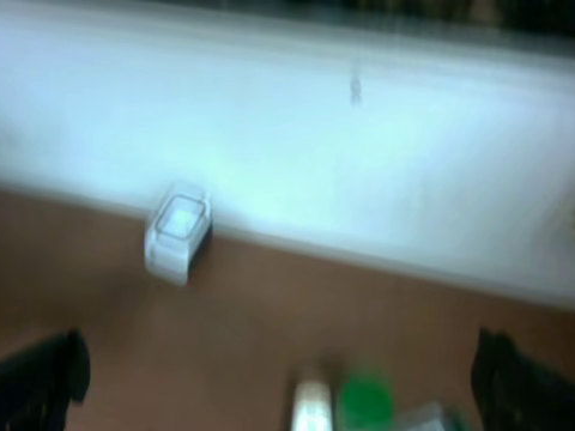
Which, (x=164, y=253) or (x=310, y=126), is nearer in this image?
(x=310, y=126)

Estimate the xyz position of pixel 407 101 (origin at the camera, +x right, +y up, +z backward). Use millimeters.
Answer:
(170, 162, -559)

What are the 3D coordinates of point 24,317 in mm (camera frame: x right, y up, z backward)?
(-418, -163, -593)

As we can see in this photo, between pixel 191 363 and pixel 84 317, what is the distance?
0.19m

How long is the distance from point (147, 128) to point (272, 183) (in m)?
0.24

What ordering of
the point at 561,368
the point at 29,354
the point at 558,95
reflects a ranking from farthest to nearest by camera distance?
the point at 561,368 > the point at 558,95 > the point at 29,354

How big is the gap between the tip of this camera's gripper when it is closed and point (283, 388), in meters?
0.52

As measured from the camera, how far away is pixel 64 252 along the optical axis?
2.298 feet

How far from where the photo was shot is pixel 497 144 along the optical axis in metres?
0.57

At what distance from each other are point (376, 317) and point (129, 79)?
573mm

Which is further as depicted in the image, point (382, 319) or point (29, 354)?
point (382, 319)

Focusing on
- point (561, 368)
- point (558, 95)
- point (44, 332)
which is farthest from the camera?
point (561, 368)

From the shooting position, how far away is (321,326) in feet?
2.13

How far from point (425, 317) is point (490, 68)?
1.341 ft

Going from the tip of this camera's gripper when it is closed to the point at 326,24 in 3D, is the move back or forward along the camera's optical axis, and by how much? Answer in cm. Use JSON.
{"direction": "forward", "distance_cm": 42.5}

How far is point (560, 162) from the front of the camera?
0.57 metres

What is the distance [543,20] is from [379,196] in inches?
12.72

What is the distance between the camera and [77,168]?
767 millimetres

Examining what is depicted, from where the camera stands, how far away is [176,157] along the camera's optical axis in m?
0.70

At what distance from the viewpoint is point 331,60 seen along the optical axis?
0.54m

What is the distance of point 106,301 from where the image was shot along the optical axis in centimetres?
63.5

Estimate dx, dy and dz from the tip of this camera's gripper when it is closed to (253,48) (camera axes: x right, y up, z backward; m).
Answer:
(-0.045, 0.273, -0.456)

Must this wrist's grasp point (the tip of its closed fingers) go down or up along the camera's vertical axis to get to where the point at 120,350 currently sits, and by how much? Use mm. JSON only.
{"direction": "down", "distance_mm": 169}

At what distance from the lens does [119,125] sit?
68.0 centimetres

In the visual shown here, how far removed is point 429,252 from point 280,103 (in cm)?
38.8

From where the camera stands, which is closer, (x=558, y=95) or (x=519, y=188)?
(x=558, y=95)

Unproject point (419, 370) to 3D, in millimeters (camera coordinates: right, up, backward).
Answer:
(204, -240, -609)
